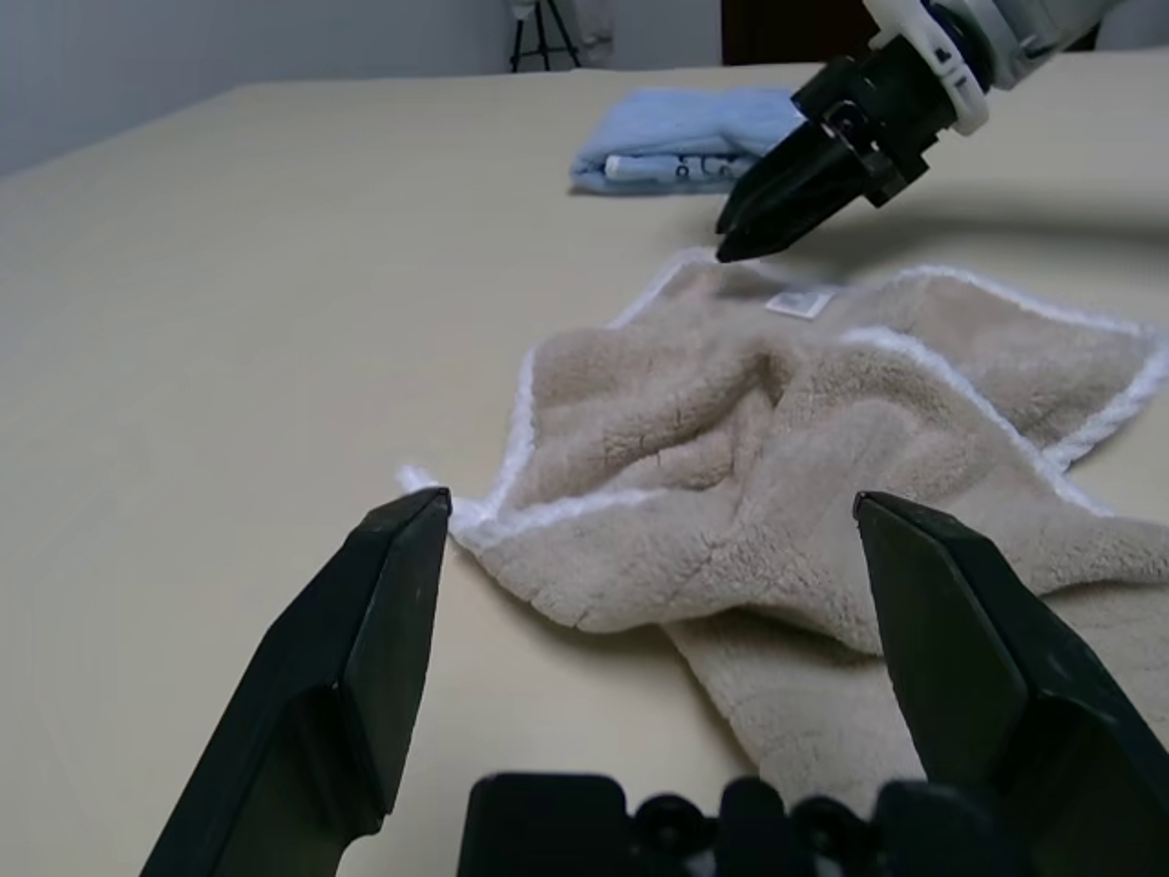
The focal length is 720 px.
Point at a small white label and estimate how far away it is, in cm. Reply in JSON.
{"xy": [797, 302], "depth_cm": 36.2}
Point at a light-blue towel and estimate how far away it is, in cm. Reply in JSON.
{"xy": [667, 141], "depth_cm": 49.5}
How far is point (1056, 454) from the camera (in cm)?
25.5
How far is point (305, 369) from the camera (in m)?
0.384
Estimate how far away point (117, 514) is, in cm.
31.0
